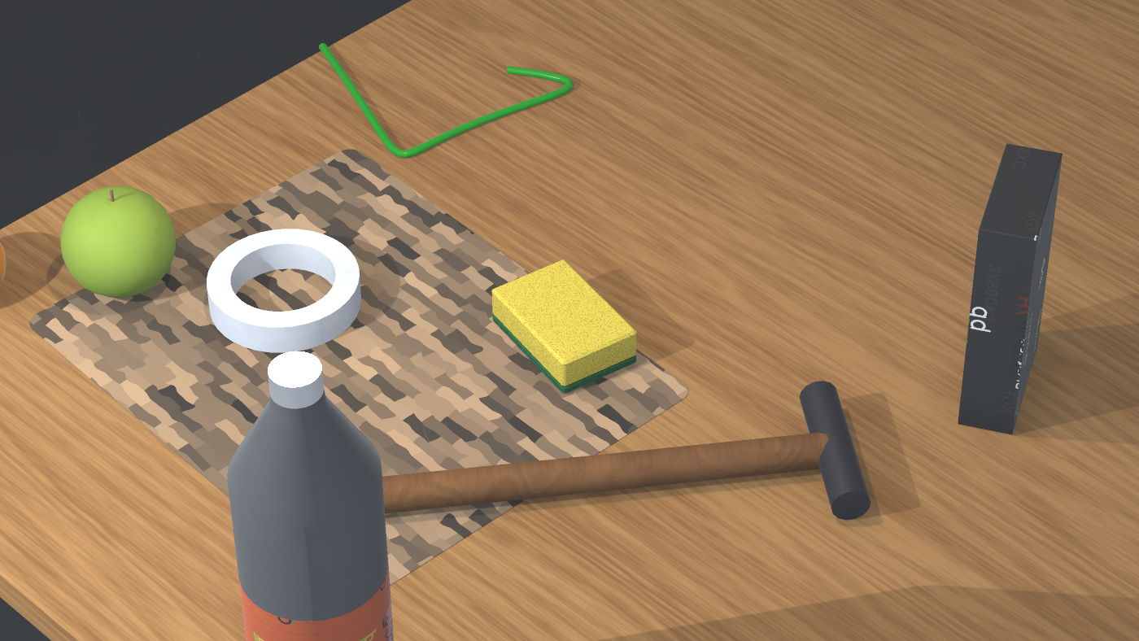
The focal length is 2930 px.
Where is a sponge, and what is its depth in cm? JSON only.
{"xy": [564, 326], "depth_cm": 207.0}
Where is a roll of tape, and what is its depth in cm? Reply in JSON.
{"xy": [286, 324], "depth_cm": 208.4}
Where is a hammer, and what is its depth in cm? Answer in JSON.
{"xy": [657, 467], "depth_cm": 197.4}
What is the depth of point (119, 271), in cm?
209.8
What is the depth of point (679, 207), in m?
2.219
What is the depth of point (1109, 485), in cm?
198.9
